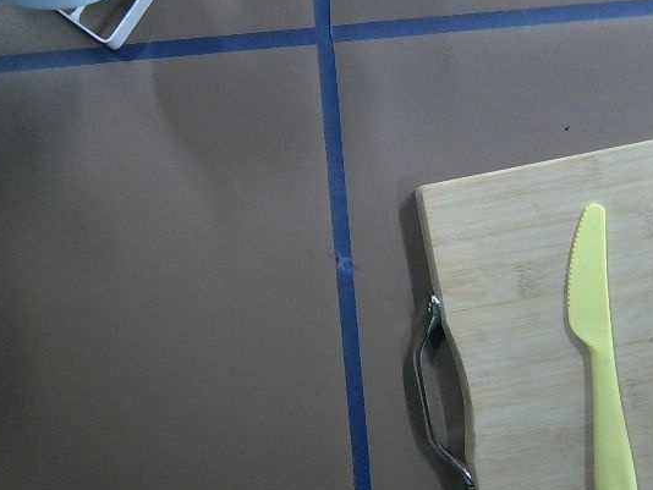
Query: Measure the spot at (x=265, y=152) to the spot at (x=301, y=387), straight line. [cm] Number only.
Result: 13.7
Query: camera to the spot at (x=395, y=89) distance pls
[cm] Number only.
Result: 32.8
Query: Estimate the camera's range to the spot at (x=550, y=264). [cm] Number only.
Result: 31.7
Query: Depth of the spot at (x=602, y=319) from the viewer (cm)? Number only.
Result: 31.5
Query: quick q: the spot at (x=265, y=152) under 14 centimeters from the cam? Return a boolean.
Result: false
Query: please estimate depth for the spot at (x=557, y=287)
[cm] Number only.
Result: 31.7
